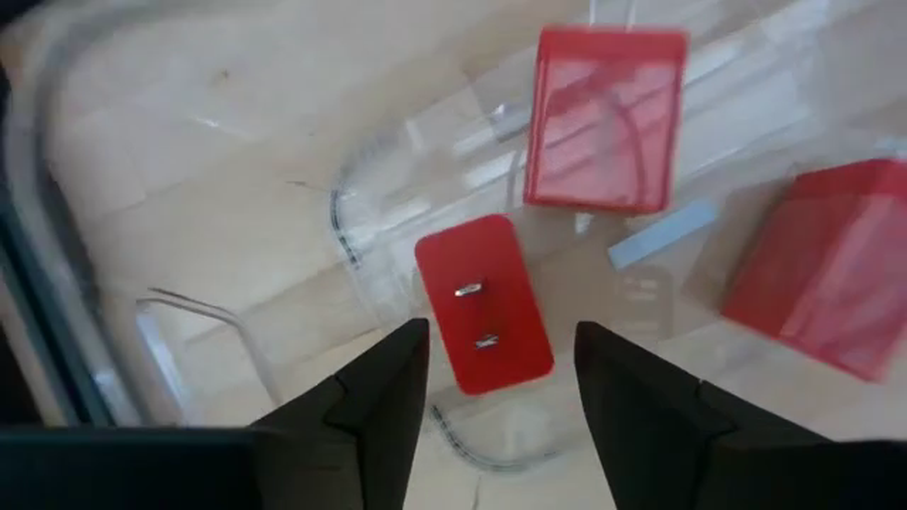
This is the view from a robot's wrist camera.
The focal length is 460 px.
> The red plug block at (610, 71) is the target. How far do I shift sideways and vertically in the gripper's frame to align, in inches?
1.5 inches to the right / 2.4 inches up
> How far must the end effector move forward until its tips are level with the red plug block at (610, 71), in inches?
about 2.2 inches
